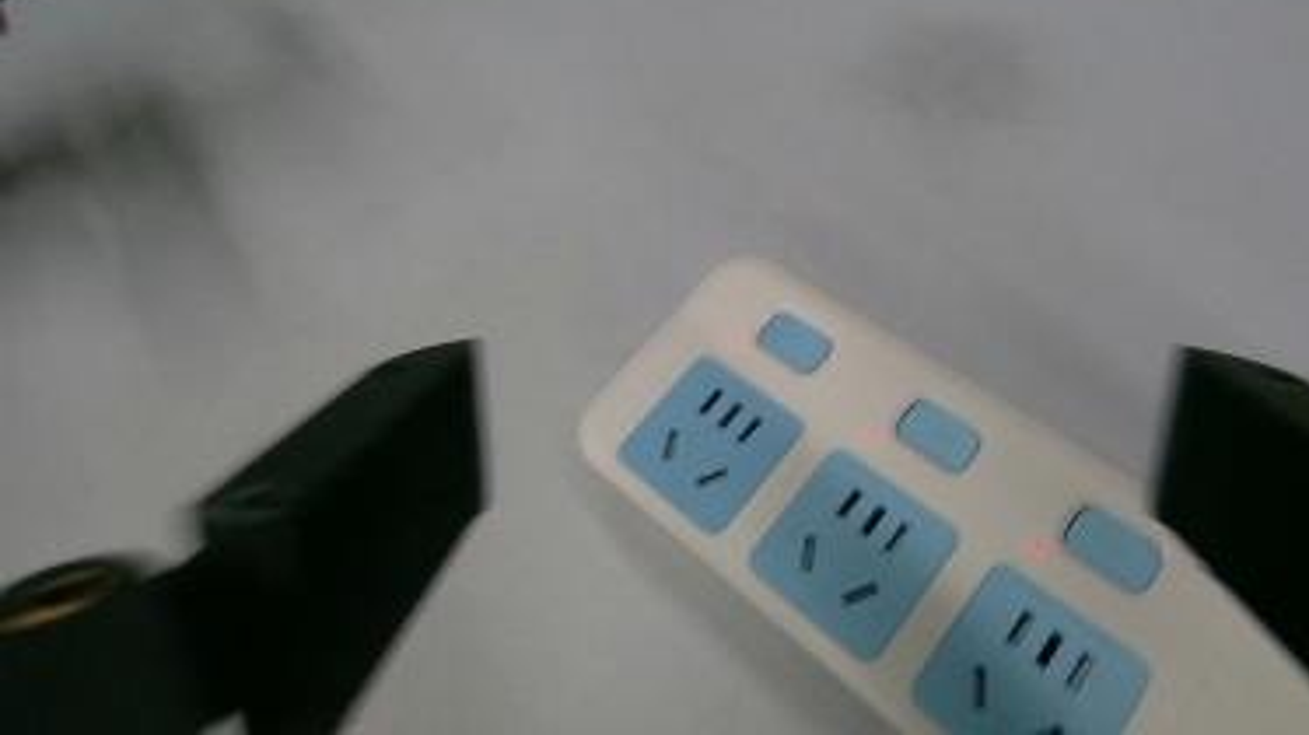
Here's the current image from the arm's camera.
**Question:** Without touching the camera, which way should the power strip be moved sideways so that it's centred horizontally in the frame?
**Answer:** Left

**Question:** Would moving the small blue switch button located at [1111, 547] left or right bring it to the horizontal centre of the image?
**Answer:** Left

